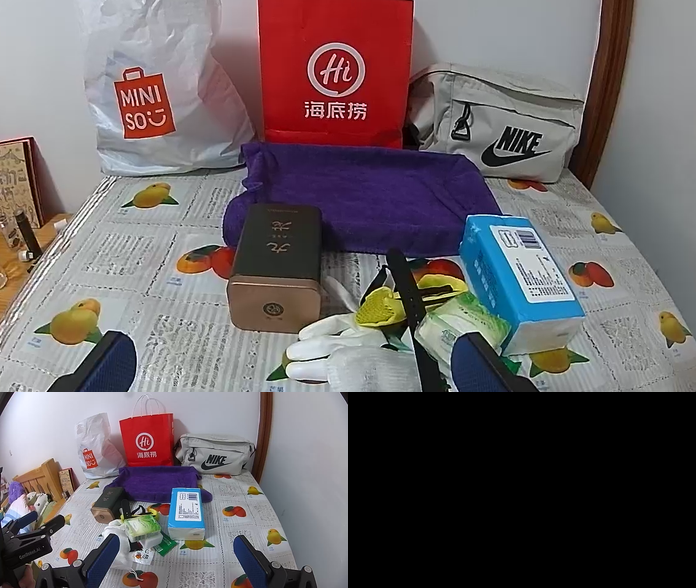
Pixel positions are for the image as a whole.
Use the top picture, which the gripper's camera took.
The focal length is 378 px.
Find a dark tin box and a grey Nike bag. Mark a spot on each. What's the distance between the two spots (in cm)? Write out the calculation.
Dark tin box: at (277, 261), depth ≈ 33.0 cm
Grey Nike bag: at (504, 126), depth ≈ 54.0 cm
Offset across the image ≈ 41.2 cm
Depth offset = 54.0 − 33.0 = 21.0 cm
Straight-line distance = √(offset across the image² + depth offset²) = √(41.2² + 21.0²) = 46.2 cm
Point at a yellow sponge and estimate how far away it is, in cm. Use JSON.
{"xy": [378, 307], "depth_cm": 30.3}
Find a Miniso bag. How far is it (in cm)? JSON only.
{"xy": [154, 78], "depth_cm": 45.2}
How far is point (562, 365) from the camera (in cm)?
29.2
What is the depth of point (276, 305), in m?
0.322
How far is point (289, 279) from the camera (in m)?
0.314
